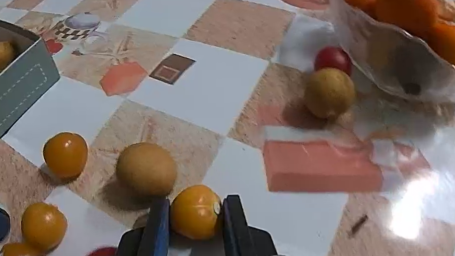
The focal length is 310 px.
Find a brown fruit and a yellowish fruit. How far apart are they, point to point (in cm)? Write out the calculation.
Brown fruit: at (145, 166), depth ≈ 12.5 cm
Yellowish fruit: at (197, 206), depth ≈ 11.1 cm
Difference in the image plane ≈ 2.5 cm
Depth difference = 12.5 - 11.1 = 1.4 cm
Distance = √(difference in the image plane² + depth difference²) = √(2.5² + 1.4²) = 2.9 cm
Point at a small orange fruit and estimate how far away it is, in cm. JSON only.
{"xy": [451, 51], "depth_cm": 11.5}
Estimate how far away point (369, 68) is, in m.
0.145
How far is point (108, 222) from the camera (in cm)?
13.2
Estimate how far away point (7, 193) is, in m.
0.147
